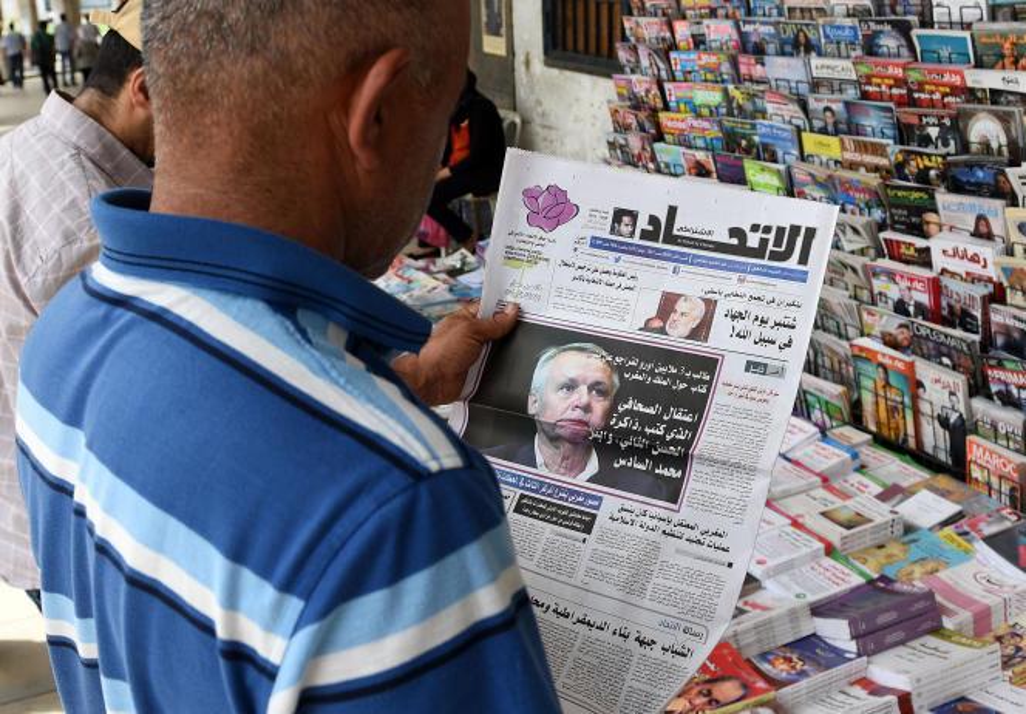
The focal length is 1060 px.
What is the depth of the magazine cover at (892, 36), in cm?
242.8
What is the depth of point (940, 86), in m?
2.291
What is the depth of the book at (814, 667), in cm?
171.2
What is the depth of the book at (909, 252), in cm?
240.0
